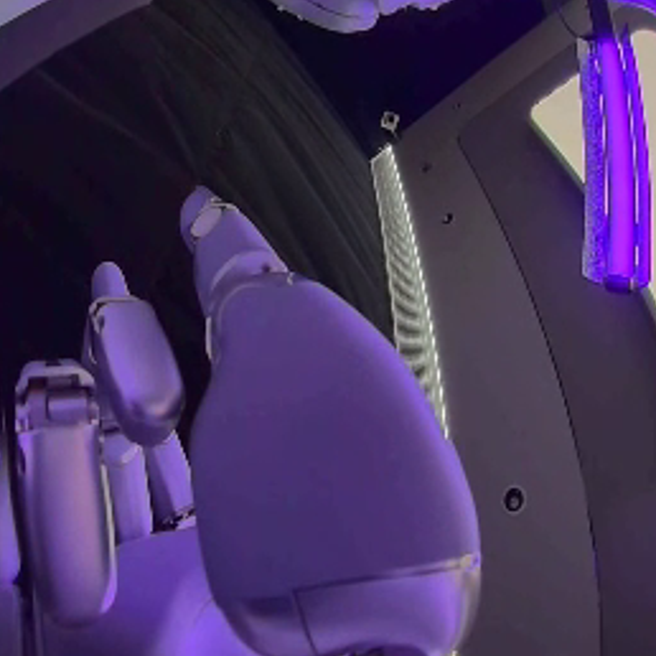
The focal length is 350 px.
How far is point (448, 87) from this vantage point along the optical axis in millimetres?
2868

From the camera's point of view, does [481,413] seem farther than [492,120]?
No

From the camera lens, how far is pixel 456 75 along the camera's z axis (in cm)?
277.3

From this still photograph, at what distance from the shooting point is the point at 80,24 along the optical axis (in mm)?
337

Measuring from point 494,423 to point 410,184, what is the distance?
1783 mm

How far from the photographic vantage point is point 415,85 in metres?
2.906

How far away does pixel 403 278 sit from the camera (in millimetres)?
2268

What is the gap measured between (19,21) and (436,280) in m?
2.118

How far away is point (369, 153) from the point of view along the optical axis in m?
3.415

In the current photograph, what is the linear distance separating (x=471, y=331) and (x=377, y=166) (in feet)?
6.366

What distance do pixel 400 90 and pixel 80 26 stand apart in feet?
10.313

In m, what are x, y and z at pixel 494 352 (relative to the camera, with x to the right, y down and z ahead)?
(0.806, 0.088, 1.620)

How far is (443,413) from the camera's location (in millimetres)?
1617

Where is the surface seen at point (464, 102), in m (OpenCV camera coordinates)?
(1.234, -1.456, 2.678)

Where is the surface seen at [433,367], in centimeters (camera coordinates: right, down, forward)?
(55.0, 15.8, 179.6)

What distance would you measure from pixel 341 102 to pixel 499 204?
69.48 inches

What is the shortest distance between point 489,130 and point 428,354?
145.9cm

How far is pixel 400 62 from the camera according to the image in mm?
2779

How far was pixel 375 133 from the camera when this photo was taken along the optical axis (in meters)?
3.290
